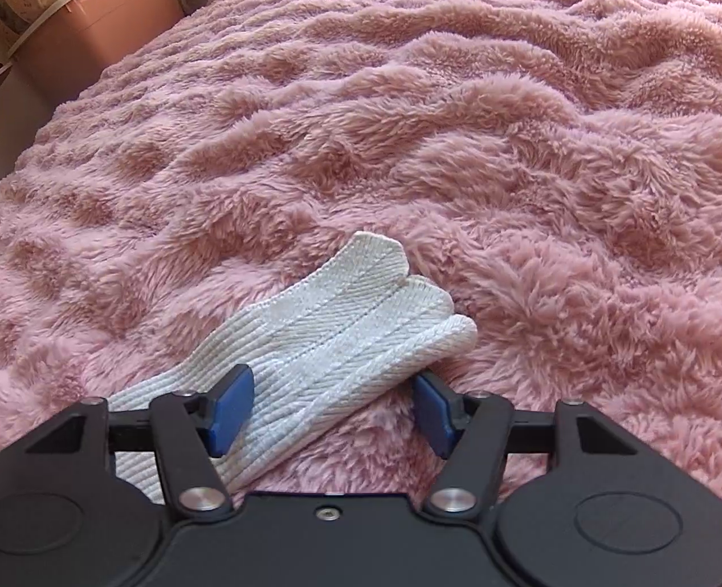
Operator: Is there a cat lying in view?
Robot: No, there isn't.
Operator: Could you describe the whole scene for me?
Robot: A black gripper with blue pads on its fingertips is positioned over a white ribbed knit item, which looks like a glove. The item lies on a fluffy pink blanket that fills most of the view. An orange-brown object is partly visible in the upper left corner.
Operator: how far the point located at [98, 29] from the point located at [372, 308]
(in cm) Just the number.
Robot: 120.1
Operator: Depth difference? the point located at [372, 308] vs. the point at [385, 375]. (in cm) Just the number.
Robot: 2.3
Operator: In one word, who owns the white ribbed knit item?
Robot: Unknown
